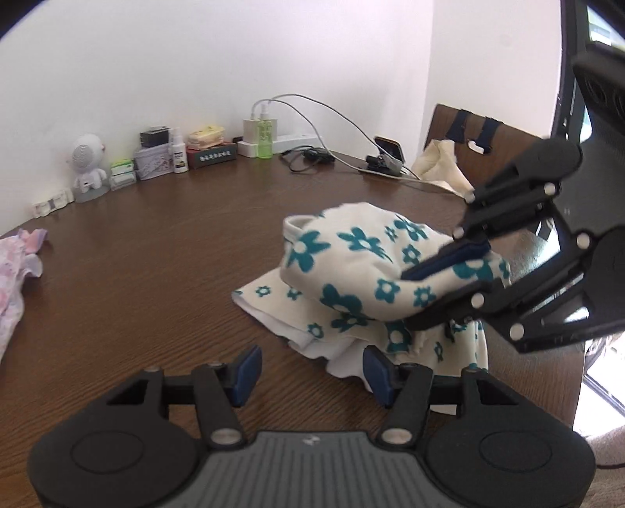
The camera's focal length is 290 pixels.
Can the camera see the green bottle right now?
Yes
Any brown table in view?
Yes
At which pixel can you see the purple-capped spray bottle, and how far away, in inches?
Purple-capped spray bottle not found
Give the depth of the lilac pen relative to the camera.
Not in view
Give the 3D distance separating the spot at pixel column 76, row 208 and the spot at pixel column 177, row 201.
9.3 inches
